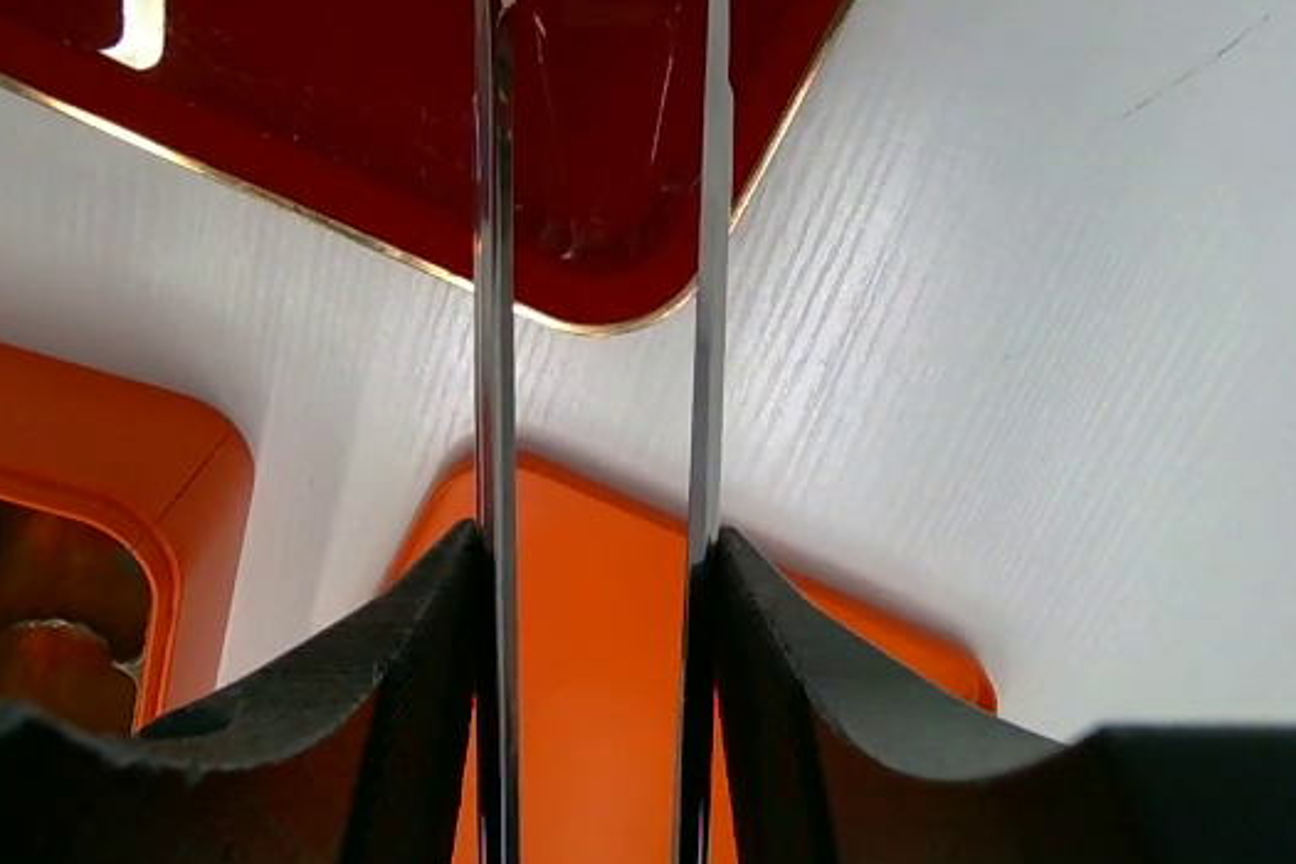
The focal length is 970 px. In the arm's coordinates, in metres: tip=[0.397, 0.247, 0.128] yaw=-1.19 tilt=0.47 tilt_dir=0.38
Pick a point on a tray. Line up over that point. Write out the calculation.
Tray: at (588, 102)
Going straight down, the gripper lands at: (603, 349)
Error right in the picture: about -0.004 m
Error up in the picture: about 0.055 m
Picture right, in the arm's axes = (cos(yaw), sin(yaw)) = (cos(-1.19), sin(-1.19)) = (0.372, -0.928)
Picture up, in the arm's axes = (-sin(yaw), cos(yaw)) = (0.928, 0.372)
Move = error right * picture right + error up * picture up = -0.004 * (0.372, -0.928) + 0.055 * (0.928, 0.372) = (0.050, 0.024) m
New position = tip + move = (0.397, 0.247) + (0.050, 0.024) = (0.447, 0.271) m
Length of the move = sqrt(0.050^2 + 0.024^2) = 0.055 m
Lined up before moving (within 0.02 m)? 0.055 >= 0.02, so no
